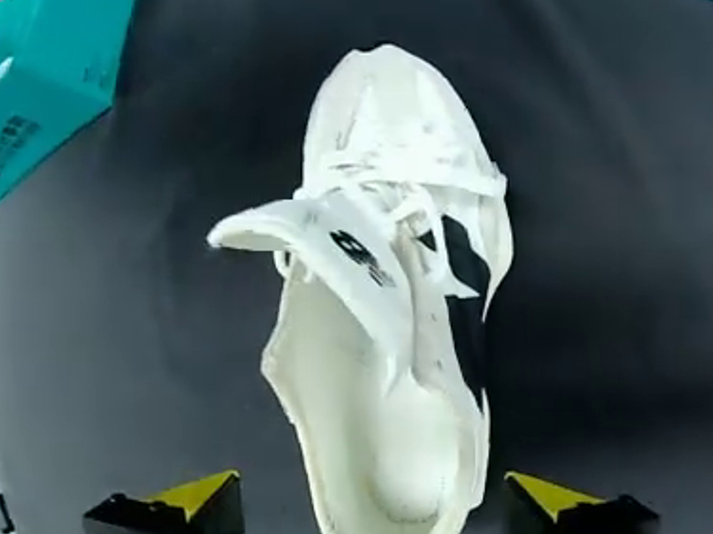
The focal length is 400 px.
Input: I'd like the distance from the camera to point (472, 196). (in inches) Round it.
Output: 7
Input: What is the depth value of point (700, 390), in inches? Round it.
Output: 7
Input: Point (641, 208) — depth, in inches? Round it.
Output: 8
